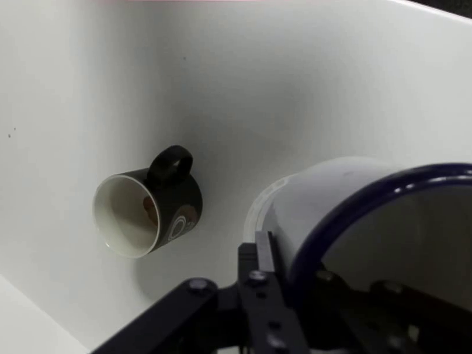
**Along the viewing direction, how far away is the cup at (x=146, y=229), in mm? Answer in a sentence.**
From where the picture was taken, the cup at (x=146, y=229) is about 484 mm away.

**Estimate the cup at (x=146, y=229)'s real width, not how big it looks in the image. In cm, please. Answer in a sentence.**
A grasp on the cup at (x=146, y=229) requires a jaw opening of about 8.2 cm.

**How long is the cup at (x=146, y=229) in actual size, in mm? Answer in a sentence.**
The estimated length of the cup at (x=146, y=229) is 120 mm.

